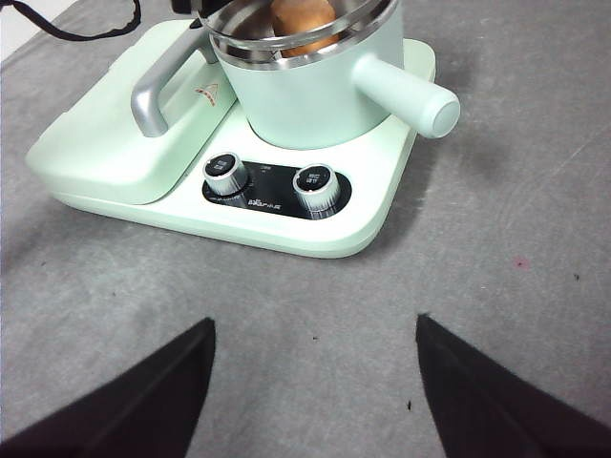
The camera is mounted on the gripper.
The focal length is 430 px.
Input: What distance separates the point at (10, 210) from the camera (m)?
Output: 0.527 m from the camera.
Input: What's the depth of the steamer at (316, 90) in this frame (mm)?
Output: 324 mm from the camera.
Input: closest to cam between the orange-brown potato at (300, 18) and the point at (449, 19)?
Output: The orange-brown potato at (300, 18), by the look of it.
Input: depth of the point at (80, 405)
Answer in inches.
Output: About 3.1 in.
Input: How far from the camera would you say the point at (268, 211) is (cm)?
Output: Approximately 34.0 cm.
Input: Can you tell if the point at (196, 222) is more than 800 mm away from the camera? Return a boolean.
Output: False
